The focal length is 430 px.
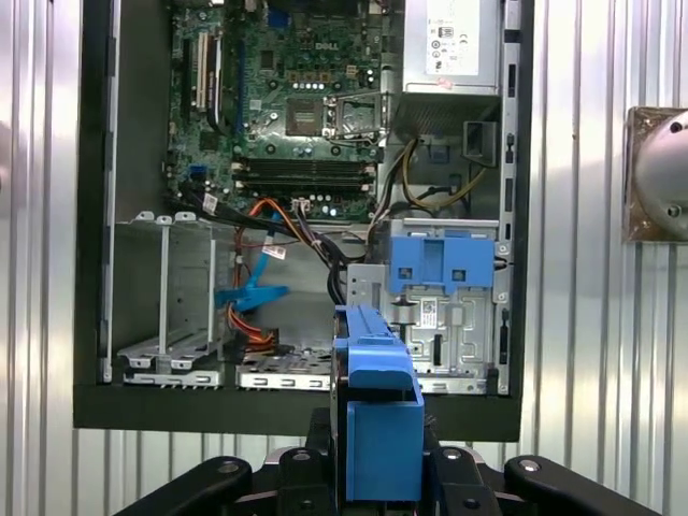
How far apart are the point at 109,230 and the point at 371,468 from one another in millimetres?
311

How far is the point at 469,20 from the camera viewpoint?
13.73 inches

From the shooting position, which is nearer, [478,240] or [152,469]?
[478,240]

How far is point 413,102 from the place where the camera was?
0.370m

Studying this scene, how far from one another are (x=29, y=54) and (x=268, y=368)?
494mm

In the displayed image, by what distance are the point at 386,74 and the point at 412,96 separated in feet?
0.525

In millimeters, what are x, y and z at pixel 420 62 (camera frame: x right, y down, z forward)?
(65, -165, 349)

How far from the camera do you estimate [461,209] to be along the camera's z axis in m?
0.495

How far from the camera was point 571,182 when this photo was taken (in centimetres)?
50.9

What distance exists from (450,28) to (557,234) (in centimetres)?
28.3

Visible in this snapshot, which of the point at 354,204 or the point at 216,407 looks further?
the point at 354,204

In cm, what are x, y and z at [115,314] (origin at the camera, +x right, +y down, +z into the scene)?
(-18.9, 4.3, 35.4)

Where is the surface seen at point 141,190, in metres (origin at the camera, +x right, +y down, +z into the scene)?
(-0.194, -0.070, 0.412)

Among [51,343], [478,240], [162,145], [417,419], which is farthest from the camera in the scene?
[51,343]

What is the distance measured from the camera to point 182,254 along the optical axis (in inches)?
19.94

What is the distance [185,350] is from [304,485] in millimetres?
313

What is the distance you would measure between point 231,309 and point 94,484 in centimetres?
31.7

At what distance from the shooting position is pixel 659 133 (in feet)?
1.571

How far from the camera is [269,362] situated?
1.227ft

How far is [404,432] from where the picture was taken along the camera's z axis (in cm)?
11.4

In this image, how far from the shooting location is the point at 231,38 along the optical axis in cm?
44.2

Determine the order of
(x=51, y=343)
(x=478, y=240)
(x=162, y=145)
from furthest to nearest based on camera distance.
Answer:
(x=51, y=343) → (x=162, y=145) → (x=478, y=240)

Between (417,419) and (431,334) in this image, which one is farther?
(431,334)
